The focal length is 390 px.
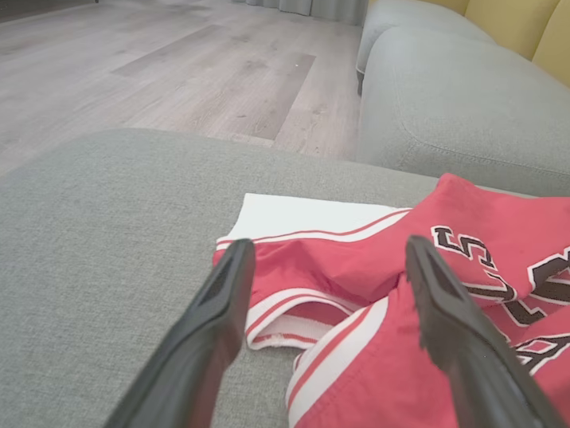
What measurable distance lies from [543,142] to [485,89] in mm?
209

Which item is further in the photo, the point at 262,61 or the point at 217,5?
the point at 217,5

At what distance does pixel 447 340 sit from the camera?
0.245 feet

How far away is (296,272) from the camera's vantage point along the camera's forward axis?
0.235 meters

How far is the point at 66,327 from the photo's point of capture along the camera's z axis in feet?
0.713

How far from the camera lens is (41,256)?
26.3 cm

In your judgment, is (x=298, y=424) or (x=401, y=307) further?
(x=401, y=307)

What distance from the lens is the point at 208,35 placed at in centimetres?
232.8

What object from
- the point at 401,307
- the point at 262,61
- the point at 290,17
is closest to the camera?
the point at 401,307

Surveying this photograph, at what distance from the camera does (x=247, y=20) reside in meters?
2.868

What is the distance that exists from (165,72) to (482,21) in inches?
65.13

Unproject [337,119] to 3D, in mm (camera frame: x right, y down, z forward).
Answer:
(209, -366, 1505)

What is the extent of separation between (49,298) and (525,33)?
179.2cm

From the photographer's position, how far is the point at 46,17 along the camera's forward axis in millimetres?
2186

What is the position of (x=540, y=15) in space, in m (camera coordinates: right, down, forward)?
(0.975, -0.761, 1.366)

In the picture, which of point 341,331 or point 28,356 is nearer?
point 341,331

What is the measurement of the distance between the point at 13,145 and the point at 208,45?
1.308 m

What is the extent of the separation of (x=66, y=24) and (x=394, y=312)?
250.1 centimetres

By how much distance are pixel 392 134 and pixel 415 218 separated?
0.452 meters

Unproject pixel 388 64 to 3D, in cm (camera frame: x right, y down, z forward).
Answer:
(27.3, -39.4, 100.4)

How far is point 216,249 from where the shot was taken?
27.4 centimetres

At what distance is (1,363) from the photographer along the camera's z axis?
0.199 m

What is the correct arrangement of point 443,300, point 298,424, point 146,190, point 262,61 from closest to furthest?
point 443,300 < point 298,424 < point 146,190 < point 262,61
